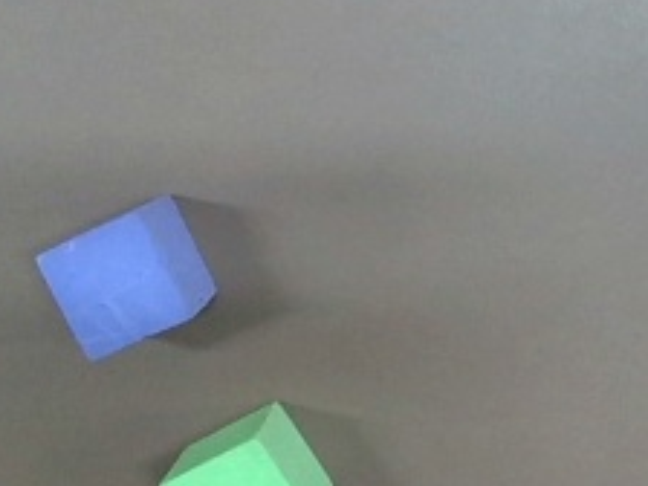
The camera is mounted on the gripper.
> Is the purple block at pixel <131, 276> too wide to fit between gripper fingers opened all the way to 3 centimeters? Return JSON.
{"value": true}
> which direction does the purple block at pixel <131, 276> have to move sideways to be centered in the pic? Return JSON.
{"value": "right"}
